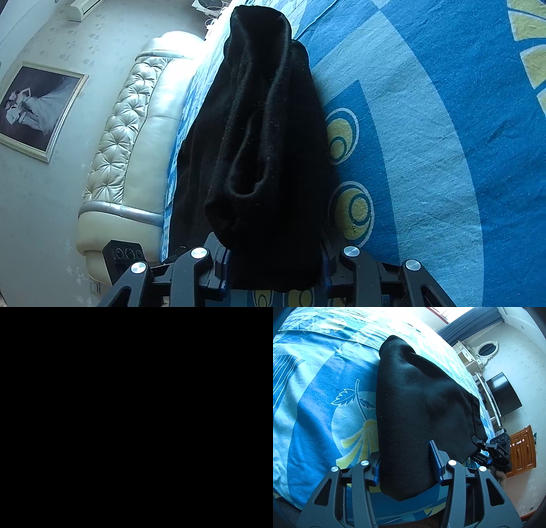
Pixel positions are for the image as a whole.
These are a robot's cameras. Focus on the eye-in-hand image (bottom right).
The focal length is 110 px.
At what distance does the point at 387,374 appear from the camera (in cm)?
9.3

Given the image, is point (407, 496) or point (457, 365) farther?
point (457, 365)

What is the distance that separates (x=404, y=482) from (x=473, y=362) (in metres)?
2.71

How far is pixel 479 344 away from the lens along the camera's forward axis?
211.4 centimetres

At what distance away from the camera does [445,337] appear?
2.34m

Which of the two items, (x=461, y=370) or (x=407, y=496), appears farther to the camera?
(x=461, y=370)

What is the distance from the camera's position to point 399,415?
8.2 cm

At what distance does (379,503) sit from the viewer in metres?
0.08

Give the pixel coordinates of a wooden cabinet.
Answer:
(524, 450)

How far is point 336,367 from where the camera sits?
0.11 meters

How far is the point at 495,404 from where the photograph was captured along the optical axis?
1.48 metres

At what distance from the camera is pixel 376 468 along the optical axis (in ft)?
0.22

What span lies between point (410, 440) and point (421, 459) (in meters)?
0.02

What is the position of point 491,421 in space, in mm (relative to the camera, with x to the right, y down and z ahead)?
(1462, 74, 1444)

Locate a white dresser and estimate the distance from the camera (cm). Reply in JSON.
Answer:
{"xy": [469, 354], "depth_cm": 195.5}

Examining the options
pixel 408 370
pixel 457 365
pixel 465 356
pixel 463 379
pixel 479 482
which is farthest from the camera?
pixel 465 356

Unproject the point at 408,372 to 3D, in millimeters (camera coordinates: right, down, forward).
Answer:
(-1, -50, 111)

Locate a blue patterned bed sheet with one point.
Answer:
(315, 395)

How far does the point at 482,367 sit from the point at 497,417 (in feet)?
5.00

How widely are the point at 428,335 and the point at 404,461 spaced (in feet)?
2.92

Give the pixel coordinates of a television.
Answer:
(503,393)
